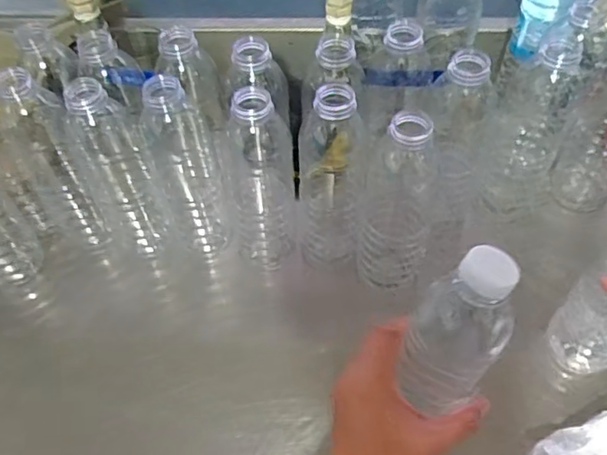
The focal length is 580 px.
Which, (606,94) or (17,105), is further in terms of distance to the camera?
(606,94)

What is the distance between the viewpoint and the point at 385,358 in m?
0.400

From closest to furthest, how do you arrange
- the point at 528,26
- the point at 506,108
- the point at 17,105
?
the point at 17,105 → the point at 528,26 → the point at 506,108

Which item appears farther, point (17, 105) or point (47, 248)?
point (47, 248)

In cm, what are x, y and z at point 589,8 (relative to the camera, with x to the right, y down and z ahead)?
(25.4, -19.4, 51.5)

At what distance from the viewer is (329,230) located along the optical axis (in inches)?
21.61

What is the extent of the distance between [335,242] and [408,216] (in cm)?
10.6

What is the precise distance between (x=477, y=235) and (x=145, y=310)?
1.190 feet

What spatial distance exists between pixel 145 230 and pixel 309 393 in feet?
0.804

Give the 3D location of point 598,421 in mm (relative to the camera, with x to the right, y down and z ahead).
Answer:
(240, 158, 471)

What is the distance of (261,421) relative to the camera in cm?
52.4

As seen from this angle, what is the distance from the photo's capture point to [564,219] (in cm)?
62.7

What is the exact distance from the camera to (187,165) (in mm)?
533

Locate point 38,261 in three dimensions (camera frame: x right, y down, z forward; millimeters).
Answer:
(-280, 36, 609)

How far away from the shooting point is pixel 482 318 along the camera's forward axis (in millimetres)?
352

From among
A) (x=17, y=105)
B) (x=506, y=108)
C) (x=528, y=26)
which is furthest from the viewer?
(x=506, y=108)

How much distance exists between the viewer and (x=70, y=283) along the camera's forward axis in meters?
0.612

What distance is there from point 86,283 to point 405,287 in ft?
1.102

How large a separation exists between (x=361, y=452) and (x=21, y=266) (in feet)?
1.327

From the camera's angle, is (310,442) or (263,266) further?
(263,266)

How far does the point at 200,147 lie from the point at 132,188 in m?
0.077

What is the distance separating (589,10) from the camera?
51.5 centimetres

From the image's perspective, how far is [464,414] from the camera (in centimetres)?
38.8
